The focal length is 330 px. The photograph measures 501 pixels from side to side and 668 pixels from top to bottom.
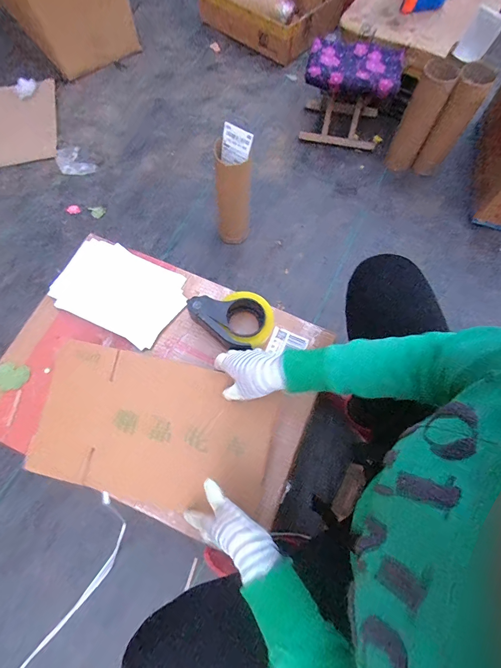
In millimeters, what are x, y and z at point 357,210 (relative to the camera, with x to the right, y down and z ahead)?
(368, -425, 1126)

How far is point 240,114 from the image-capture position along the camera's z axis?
3.986ft

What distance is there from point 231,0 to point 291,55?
301mm

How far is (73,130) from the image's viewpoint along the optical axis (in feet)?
3.746

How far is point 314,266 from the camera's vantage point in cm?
98.6

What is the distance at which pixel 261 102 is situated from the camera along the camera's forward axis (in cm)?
123.6

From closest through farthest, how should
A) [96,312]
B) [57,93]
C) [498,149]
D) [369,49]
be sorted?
1. [96,312]
2. [498,149]
3. [369,49]
4. [57,93]

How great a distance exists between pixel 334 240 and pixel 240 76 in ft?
2.548

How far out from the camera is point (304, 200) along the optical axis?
3.648 ft

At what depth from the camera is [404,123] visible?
3.776 ft

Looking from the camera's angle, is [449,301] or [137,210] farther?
[449,301]

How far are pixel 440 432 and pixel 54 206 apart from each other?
4.030 feet

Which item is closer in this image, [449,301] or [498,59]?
[449,301]

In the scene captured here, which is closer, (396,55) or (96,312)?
(96,312)

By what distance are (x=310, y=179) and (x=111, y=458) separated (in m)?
1.038

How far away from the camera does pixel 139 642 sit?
40.8 cm

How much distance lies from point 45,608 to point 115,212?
3.451 ft

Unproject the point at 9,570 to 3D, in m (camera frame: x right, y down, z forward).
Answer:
(-0.565, 0.553, 0.764)

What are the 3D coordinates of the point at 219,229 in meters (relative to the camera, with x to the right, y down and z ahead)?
(-0.095, -0.323, 1.007)

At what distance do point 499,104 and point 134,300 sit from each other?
1.199 metres

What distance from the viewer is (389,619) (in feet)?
0.758

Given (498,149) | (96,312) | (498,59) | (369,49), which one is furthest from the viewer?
(498,59)

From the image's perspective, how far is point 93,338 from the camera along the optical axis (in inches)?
25.56
